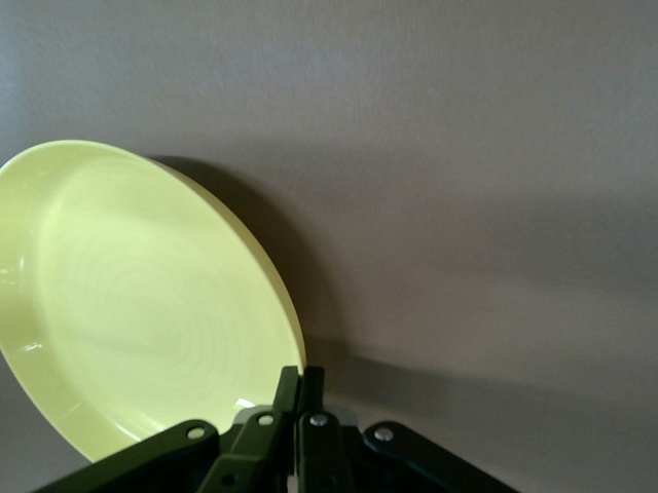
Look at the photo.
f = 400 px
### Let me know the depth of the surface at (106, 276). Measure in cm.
19.4

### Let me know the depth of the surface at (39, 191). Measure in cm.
18.2

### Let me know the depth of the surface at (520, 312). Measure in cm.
14.1

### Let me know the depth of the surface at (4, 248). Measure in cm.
19.6

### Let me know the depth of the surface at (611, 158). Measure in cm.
12.1

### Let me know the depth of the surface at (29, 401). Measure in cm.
25.2

